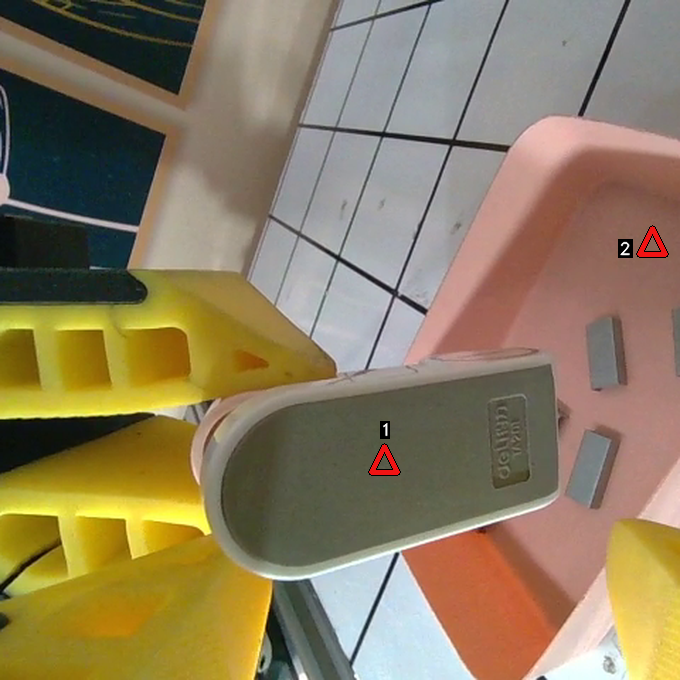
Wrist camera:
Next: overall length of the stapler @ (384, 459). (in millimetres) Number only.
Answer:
59
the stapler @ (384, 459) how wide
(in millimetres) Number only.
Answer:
28
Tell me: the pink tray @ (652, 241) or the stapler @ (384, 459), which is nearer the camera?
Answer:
stapler
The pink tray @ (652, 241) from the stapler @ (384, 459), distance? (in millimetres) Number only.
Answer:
171
